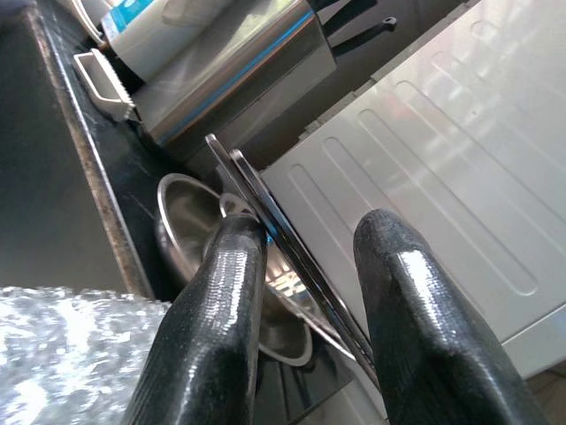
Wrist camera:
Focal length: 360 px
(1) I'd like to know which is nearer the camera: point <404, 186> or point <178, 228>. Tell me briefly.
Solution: Of point <178, 228> and point <404, 186>, the one nearer the lens is point <178, 228>.
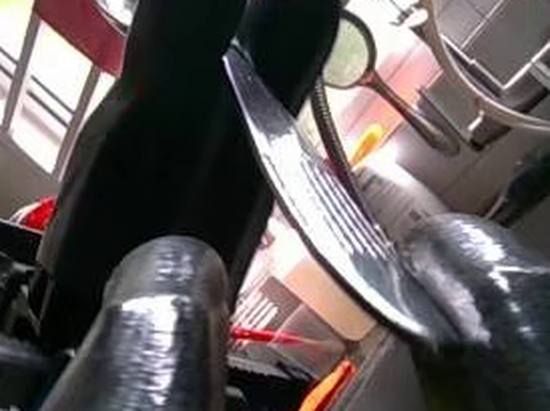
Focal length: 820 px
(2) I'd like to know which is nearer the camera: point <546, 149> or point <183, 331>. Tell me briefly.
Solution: Of point <183, 331> and point <546, 149>, the one nearer the lens is point <183, 331>.
